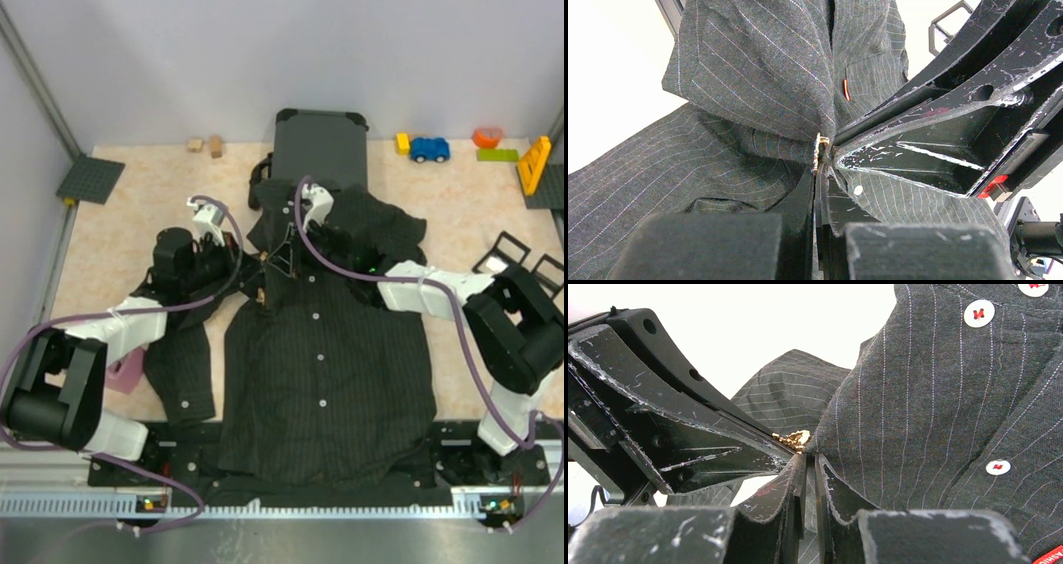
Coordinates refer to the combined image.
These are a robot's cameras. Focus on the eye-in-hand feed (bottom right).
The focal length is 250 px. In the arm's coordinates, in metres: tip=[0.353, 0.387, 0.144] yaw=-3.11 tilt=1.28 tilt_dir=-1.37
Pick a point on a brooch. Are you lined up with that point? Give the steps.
Brooch: at (794, 439)
Spot straight below the gripper: (869, 484)
Gap right in the image: about -0.015 m
Gap up in the image: about 0.017 m
Image right, in the arm's axes = (cos(yaw), sin(yaw)) = (cos(-3.11), sin(-3.11)) = (-1.000, -0.032)
Image up, in the arm's axes = (-sin(yaw), cos(yaw)) = (0.032, -1.000)
Move = gap right * image right + gap up * image up = -0.015 * (-1.000, -0.032) + 0.017 * (0.032, -1.000) = (0.016, -0.017) m
New position = tip + move = (0.353, 0.387) + (0.016, -0.017) = (0.369, 0.370) m
Distance to move = sqrt(0.016^2 + (-0.017)^2) = 0.023 m
Lined up (within 0.02 m)? 0.023 >= 0.02, so no
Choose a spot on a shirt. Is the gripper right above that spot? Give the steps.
Shirt: at (930, 401)
Spot straight below the gripper: (869, 484)
Gap right in the image: about 0.070 m
Gap up in the image: about 0.028 m
Image right, in the arm's axes = (cos(yaw), sin(yaw)) = (cos(-3.11), sin(-3.11)) = (-1.000, -0.032)
Image up, in the arm's axes = (-sin(yaw), cos(yaw)) = (0.032, -1.000)
Move = gap right * image right + gap up * image up = 0.070 * (-1.000, -0.032) + 0.028 * (0.032, -1.000) = (-0.069, -0.030) m
New position = tip + move = (0.353, 0.387) + (-0.069, -0.030) = (0.284, 0.357) m
Distance to move = sqrt((-0.069)^2 + (-0.030)^2) = 0.075 m
Lined up (within 0.02 m)? 0.075 >= 0.02, so no
